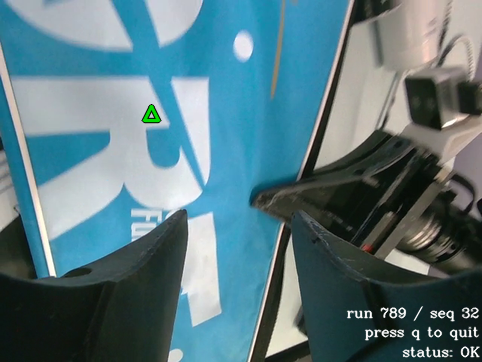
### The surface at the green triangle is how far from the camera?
Approx. 19.1 centimeters

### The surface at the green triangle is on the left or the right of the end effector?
Left

